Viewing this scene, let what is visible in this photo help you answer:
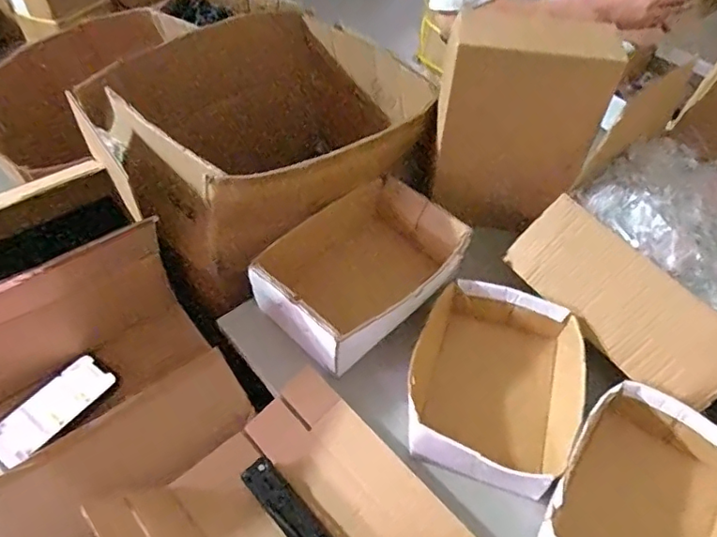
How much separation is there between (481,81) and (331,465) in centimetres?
52.2

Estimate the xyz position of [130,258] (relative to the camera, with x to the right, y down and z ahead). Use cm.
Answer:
(-28.2, -1.2, 68.0)

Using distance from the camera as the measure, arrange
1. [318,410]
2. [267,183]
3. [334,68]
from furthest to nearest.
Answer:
1. [334,68]
2. [267,183]
3. [318,410]

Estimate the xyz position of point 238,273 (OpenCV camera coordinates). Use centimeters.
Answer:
(-17.2, 0.7, 79.0)

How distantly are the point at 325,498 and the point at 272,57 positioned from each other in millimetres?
738

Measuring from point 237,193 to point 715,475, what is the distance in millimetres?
668

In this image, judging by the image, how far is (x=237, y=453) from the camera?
646 millimetres

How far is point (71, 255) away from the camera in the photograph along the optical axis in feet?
1.992

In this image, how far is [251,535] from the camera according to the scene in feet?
1.969

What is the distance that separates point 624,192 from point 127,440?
720 millimetres

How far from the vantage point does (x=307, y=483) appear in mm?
623

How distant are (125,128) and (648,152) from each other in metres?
0.787

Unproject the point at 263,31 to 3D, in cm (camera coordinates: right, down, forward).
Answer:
(-16.1, -40.0, 92.6)

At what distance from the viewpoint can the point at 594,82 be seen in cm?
69.6

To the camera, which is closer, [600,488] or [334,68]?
[600,488]

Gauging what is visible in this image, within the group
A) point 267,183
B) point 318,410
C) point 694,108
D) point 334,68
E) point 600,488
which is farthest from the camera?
point 334,68

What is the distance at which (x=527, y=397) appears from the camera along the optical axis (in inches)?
27.28

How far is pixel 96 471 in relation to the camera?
66.4 centimetres

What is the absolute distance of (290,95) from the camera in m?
1.049

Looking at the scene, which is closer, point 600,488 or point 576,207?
point 600,488

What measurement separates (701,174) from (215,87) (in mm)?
816

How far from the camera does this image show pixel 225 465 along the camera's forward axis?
639mm

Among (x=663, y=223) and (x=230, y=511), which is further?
(x=663, y=223)
